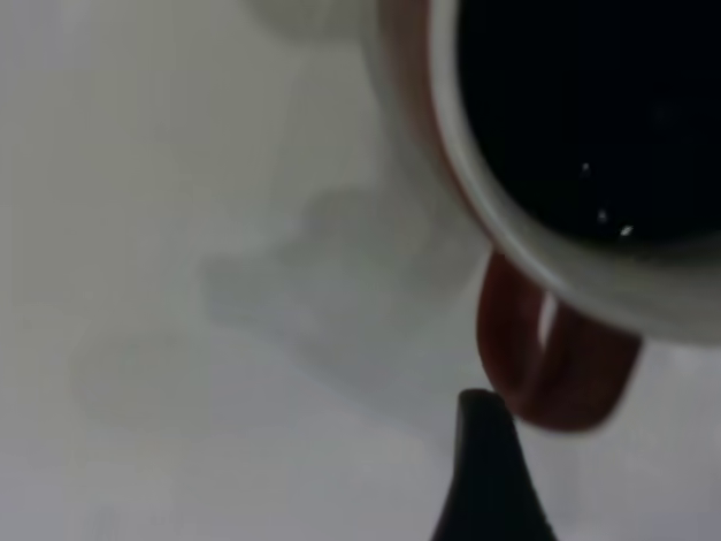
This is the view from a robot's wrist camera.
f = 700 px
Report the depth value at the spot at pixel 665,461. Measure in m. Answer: The depth is 0.225 m.
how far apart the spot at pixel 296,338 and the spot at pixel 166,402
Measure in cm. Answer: Around 5.0 cm.
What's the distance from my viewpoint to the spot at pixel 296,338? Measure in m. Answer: Looks like 0.216 m.
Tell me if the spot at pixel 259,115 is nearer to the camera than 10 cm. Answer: no
